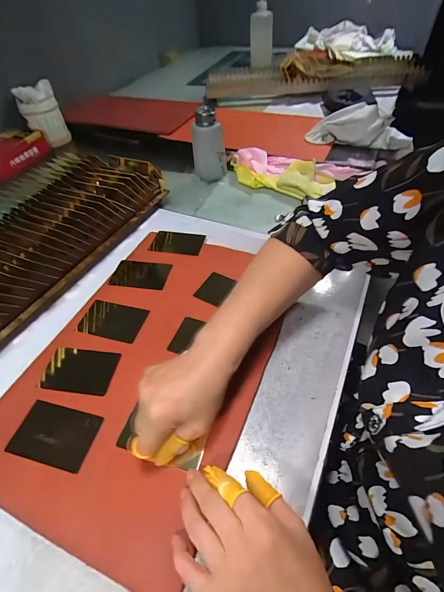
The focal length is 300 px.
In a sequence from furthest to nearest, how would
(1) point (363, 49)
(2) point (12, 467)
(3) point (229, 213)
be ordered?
(1) point (363, 49) > (3) point (229, 213) > (2) point (12, 467)

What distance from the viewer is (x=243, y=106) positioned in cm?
84.7

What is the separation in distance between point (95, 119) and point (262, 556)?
118.7 cm

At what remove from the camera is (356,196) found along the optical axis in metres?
0.28

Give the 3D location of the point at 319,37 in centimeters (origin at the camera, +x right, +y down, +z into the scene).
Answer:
(32.9, -87.8, 102.0)

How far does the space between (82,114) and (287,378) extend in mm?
1075

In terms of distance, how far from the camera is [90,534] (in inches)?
9.88

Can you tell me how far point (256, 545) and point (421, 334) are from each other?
178mm

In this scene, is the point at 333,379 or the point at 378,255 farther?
the point at 333,379

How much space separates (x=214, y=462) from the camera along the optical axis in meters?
0.28

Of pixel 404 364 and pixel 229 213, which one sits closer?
pixel 404 364

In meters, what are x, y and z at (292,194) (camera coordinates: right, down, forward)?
(0.133, -0.191, 0.568)

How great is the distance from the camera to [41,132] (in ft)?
2.58

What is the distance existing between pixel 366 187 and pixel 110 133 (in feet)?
2.61

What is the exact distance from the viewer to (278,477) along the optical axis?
0.27 metres

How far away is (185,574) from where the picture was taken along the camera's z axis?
21.4 centimetres

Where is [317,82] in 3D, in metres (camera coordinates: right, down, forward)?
(0.239, -0.536, 0.754)

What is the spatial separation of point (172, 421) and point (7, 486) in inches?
6.94

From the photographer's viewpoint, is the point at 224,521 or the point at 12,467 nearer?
the point at 224,521

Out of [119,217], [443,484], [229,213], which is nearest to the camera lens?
[443,484]

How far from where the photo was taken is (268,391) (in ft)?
1.07

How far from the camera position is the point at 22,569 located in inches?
9.63

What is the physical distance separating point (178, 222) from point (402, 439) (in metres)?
0.46
